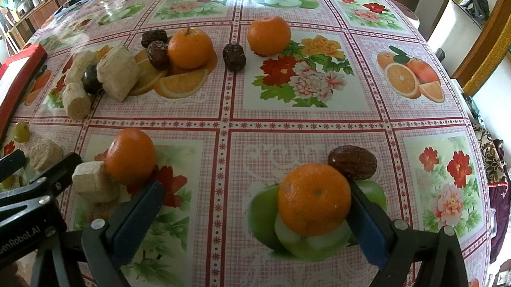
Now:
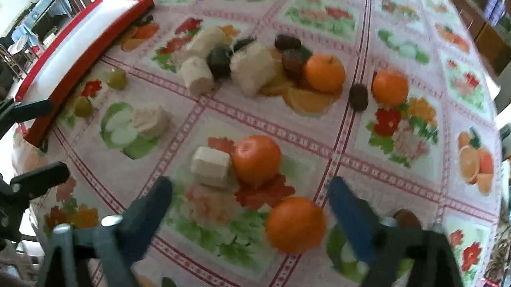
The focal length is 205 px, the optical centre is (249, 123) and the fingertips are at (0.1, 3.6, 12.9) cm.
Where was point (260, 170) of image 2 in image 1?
[131, 166]
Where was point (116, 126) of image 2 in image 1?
[28, 176]
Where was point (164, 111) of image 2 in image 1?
[54, 143]
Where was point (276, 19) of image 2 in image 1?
[146, 24]
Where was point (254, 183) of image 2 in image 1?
[139, 185]
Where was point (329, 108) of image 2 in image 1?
[205, 81]
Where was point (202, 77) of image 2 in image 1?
[75, 99]
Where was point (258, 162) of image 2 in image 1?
[123, 157]
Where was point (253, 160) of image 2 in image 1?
[117, 155]
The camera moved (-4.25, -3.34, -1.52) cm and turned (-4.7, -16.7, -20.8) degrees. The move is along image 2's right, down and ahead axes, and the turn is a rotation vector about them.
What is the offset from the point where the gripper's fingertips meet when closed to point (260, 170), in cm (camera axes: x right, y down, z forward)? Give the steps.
Match in image 1: (131, 166)
Lens distortion: too large to triangulate
Depth by eye: about 12.2 cm
Right of the camera = (x - centre x) * depth / focal length = (260 - 249) * 12.2 / 205 = 0.7 cm
Down from the camera = (y - centre y) * depth / focal length = (170 - 123) * 12.2 / 205 = 2.8 cm
From the fingertips = (right, down, depth) - fingertips = (0.7, 2.8, 12.2) - (0.1, 3.6, 12.9) = (0.6, -0.8, -0.7) cm
Between the fingers? yes
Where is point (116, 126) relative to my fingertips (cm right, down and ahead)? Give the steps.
Match in image 1: (28, 176)
Lens distortion: too large to triangulate
Depth by eye: about 17.2 cm
Right of the camera: about -13.2 cm
Down from the camera: about 0.3 cm
From the fingertips = (right, down, depth) - fingertips = (-13.2, 0.3, 17.2) - (0.1, 3.6, 12.9) = (-13.3, -3.3, 4.3) cm
Between the fingers? no
